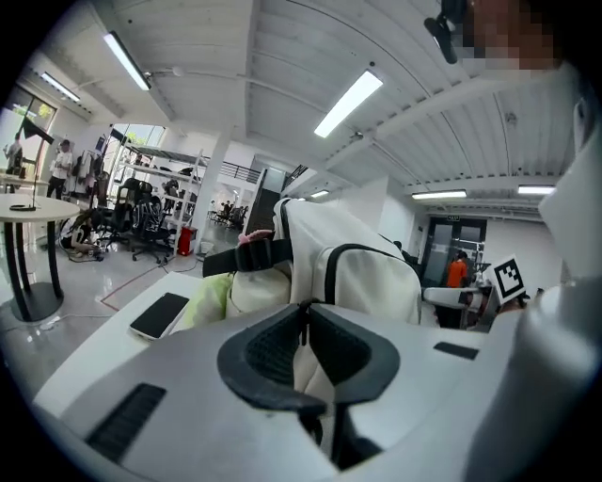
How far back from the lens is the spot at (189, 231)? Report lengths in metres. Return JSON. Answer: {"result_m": 2.19}
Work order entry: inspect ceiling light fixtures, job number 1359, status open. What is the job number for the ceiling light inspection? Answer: The job number is 1359.
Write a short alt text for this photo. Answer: A wide-angle view past a dark gripper shows a bag on a table in a bright, open workspace.
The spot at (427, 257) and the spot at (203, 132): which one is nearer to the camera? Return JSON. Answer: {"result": "spot at (203, 132)"}
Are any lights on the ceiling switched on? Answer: Yes, several long ceiling lights are on.
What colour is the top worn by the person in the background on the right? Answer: Orange
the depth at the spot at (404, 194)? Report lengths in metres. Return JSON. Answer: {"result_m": 3.14}
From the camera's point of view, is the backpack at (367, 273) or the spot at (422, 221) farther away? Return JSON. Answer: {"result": "spot at (422, 221)"}
